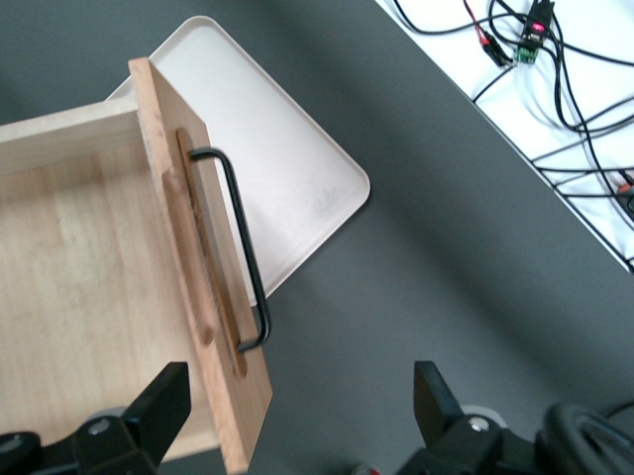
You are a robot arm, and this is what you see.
Question: If I'm looking through this camera, how far away is point (267,318)? Round it. Tell me briefly.
Answer: The range from the camera to point (267,318) is 0.31 m.

Question: If I'm looking through this camera, how far away is point (145,79)? Round it. Tell me briefly.
Answer: The range from the camera to point (145,79) is 0.27 m.

Question: If I'm looking through this camera, how far away is point (52,411)? Round it. Tell me briefly.
Answer: The range from the camera to point (52,411) is 0.36 m.

Question: If I'm looking through this camera, how far away is point (171,310)? Round it. Tell me briefly.
Answer: The range from the camera to point (171,310) is 0.36 m.

Question: If I'm looking through this camera, how far away is point (162,258)? Round it. Tell me briefly.
Answer: The range from the camera to point (162,258) is 0.36 m.

Question: If I'm looking through this camera, how far away is point (315,271)? Round it. Tell me briefly.
Answer: The range from the camera to point (315,271) is 0.57 m.

Question: Could you tell me how far apart point (171,310) and point (70,166) really are? Round it. Tell me briefly.
Answer: Measured point to point, point (171,310) and point (70,166) are 0.17 m apart.

Question: Determine whether point (70,166) is located at a distance greater than 0.2 m from the camera.
Answer: yep

